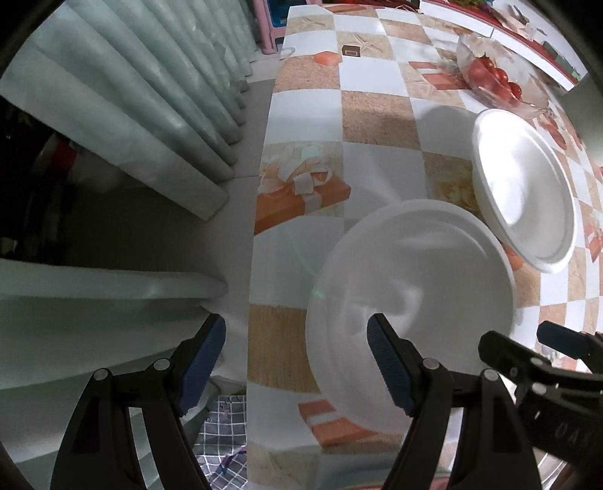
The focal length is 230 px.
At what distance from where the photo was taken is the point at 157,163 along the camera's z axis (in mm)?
426

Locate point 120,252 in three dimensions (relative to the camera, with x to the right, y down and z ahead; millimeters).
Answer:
(-889, -16, 921)

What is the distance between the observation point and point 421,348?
0.438 feet

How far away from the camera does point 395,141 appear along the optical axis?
15.5 centimetres

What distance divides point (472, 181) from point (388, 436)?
21.2 centimetres

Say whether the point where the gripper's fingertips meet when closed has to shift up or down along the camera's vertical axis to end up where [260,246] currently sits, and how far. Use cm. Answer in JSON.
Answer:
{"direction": "up", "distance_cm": 4.1}

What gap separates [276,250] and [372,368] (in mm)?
100

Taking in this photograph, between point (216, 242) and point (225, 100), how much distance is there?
20.97 inches

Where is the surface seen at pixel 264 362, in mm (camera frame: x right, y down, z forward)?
(-23, 75, 150)

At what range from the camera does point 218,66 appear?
1.819 ft

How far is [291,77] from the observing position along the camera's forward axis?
6.97 inches

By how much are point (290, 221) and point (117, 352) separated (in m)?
0.426

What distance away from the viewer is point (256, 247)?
6.35 inches

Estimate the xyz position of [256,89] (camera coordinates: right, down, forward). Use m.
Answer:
(-0.205, -0.835, 0.932)

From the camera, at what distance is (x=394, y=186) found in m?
0.152

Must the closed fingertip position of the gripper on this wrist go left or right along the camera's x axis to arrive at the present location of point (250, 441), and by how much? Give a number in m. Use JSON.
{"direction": "left", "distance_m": 0.038}

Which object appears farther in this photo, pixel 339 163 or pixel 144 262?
pixel 144 262

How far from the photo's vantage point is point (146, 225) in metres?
0.904

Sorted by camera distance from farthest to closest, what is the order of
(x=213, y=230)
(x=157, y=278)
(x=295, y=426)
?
(x=213, y=230) → (x=157, y=278) → (x=295, y=426)

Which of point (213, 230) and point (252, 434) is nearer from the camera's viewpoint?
point (252, 434)

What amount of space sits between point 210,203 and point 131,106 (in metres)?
0.443

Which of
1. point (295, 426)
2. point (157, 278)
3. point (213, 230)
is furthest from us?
point (213, 230)

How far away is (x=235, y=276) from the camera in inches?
31.75

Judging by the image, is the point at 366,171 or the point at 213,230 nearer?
the point at 366,171

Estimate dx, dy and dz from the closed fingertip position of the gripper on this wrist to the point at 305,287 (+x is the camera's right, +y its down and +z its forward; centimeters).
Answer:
(0.5, -1.4, 2.2)

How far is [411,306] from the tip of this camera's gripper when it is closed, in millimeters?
77

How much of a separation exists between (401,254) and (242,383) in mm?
828
